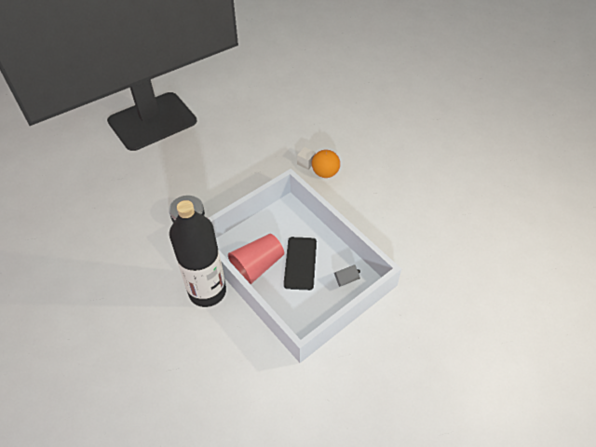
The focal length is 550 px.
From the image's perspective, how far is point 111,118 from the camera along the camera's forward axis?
5.401 feet

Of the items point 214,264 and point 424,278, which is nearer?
point 214,264

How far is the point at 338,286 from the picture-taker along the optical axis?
1.307m

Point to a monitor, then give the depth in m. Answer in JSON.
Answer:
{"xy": [103, 55], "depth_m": 1.418}

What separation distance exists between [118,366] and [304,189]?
592 mm

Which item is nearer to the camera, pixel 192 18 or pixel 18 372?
pixel 18 372

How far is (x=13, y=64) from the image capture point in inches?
51.41

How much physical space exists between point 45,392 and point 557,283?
1169 mm

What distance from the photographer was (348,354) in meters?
1.206

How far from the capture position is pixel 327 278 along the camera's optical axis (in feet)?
4.329

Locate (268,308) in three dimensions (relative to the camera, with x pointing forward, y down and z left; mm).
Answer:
(1192, 182, 62)

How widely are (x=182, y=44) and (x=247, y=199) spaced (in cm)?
49.2

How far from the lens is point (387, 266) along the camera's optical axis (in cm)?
126.8

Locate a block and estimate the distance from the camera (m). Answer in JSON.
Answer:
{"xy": [305, 157], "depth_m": 1.512}

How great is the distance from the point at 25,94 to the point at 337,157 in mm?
776

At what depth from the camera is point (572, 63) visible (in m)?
1.828

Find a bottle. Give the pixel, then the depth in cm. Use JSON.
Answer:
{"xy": [197, 256], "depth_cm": 111.8}

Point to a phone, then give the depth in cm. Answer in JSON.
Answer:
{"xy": [300, 264], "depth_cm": 133.6}

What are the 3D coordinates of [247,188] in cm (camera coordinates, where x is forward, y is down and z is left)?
(149.6, -9.3, 13.5)

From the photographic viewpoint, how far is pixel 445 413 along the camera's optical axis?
1.124 metres
